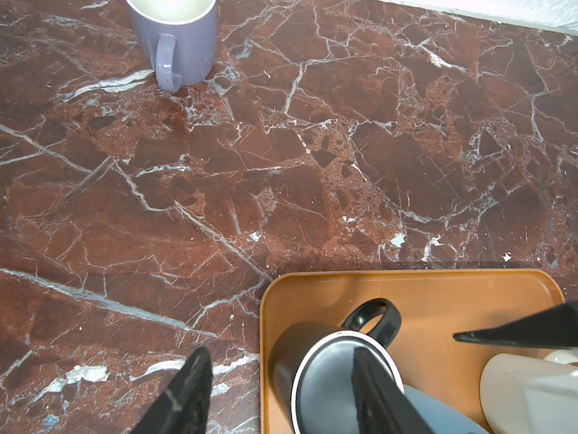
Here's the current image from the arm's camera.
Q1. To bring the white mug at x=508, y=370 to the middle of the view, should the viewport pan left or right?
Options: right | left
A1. right

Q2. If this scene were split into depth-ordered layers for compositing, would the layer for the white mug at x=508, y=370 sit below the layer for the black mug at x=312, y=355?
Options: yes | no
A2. yes

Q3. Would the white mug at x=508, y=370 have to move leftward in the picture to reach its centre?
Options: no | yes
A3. yes

